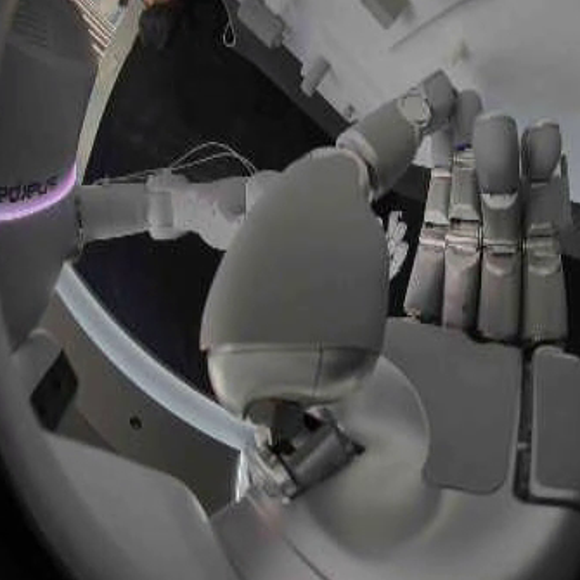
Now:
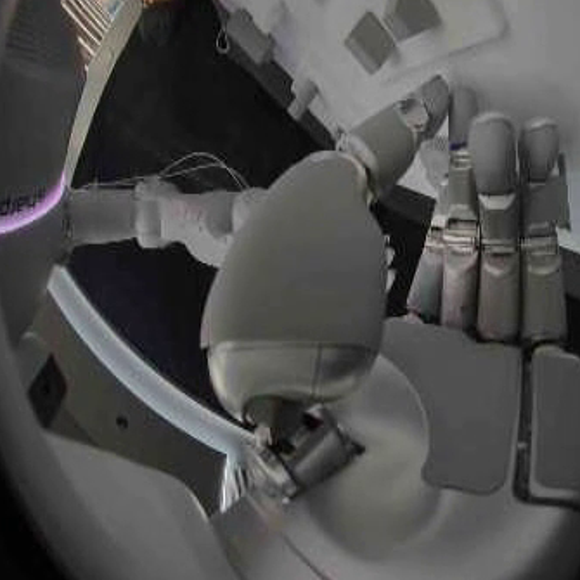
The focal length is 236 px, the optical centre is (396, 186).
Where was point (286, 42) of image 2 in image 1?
[297, 22]
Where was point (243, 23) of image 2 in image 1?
[253, 7]
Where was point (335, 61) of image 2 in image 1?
[346, 32]
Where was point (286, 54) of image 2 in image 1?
[296, 35]
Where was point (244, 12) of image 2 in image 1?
out of view
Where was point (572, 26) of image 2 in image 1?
out of view
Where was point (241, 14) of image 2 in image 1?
out of view
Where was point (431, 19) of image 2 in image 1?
out of view
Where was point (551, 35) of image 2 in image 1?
out of view
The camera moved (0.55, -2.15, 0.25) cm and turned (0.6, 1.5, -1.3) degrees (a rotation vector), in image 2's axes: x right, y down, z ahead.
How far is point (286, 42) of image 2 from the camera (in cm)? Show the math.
In image 1: (297, 22)
Lens distortion: too large to triangulate
Depth by eye ~ 21.2 cm
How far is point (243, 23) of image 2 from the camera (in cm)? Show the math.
In image 1: (253, 7)
Lens distortion: too large to triangulate
Depth by eye ~ 20.2 cm
